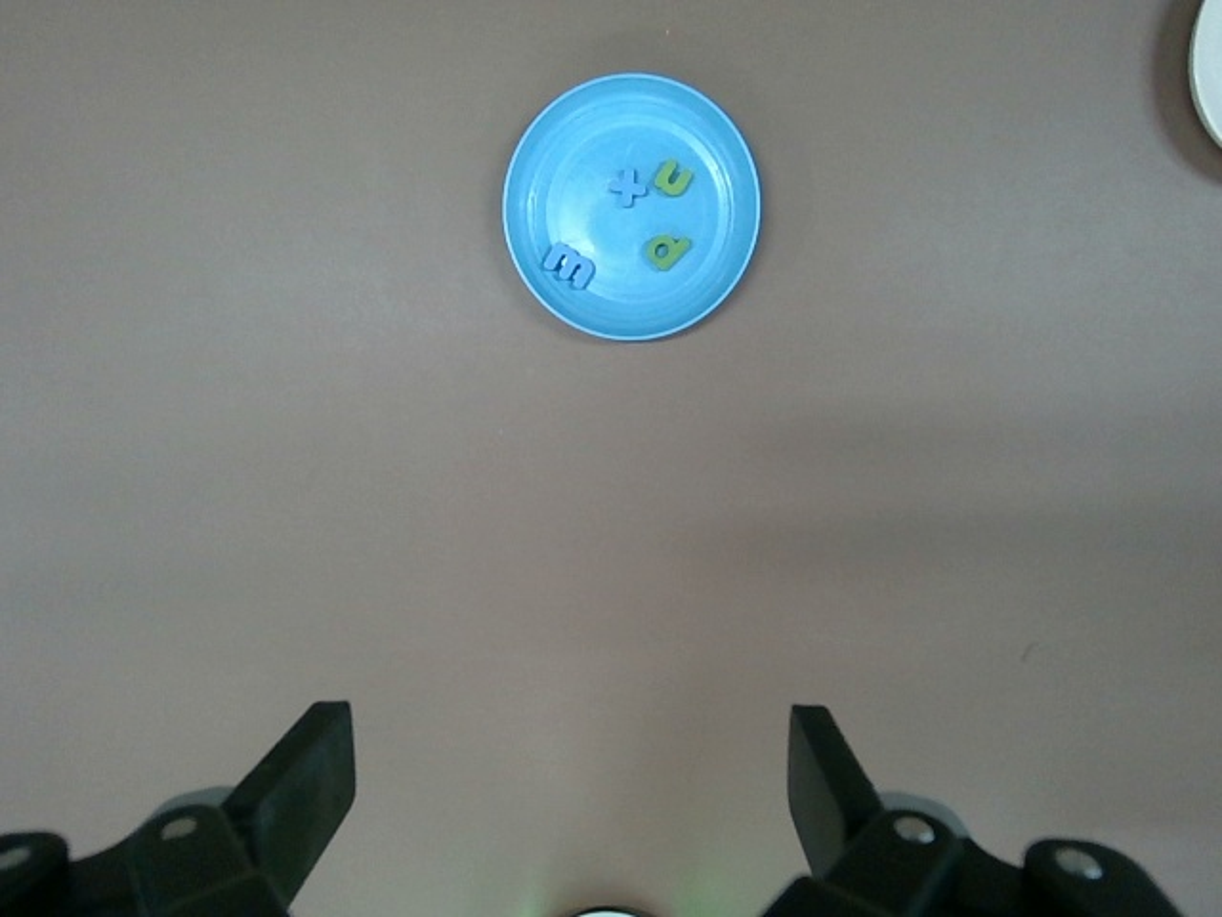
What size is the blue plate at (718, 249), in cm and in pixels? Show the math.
True size ≈ 20.1 cm
Edges: (632, 73), (632, 341)
Size in pixels = 341 - 73 = 268 px
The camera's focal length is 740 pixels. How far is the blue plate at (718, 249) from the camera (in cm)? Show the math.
Depth = focal length × true size / size in pixels = 740 × 20.1 / 268 = 55.5 cm
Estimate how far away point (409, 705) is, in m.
0.67
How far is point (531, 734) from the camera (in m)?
0.67
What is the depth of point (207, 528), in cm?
64.8
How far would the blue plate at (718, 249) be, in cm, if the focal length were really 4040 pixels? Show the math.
Depth = focal length × true size / size in pixels = 4040 × 20.1 / 268 = 303.0 cm
